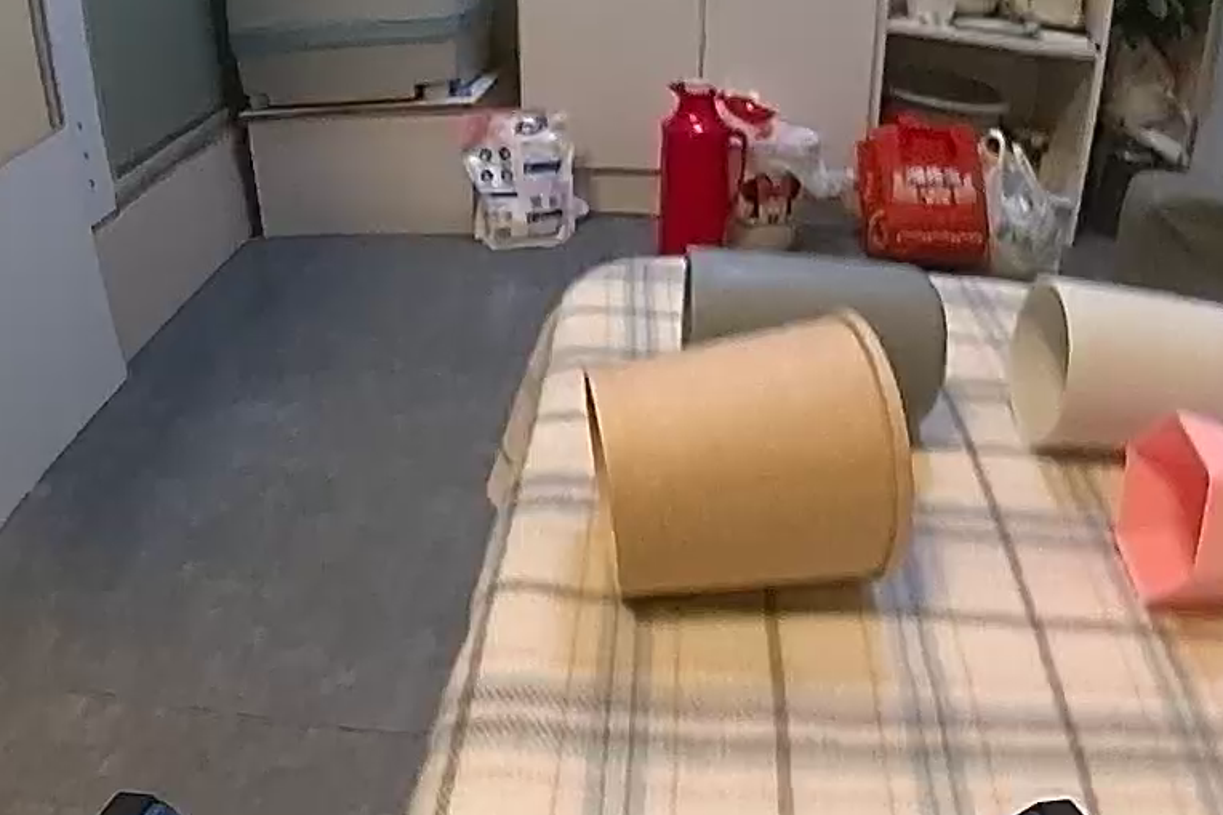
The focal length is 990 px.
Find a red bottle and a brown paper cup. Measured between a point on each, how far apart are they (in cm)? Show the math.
Red bottle: at (703, 149), depth ≈ 155.5 cm
Brown paper cup: at (756, 460), depth ≈ 28.0 cm
Difference in the image plane ≈ 62.4 cm
Depth difference = 155.5 - 28.0 = 127.5 cm
Total distance = sqrt(difference in the image plane^2 + depth difference^2) = sqrt(62.4^2 + 127.5^2) = 142.0 cm
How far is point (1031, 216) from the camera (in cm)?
167.3
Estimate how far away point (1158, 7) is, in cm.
160.5
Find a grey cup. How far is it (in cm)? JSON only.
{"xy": [738, 293], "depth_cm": 36.3}
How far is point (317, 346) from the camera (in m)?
1.567
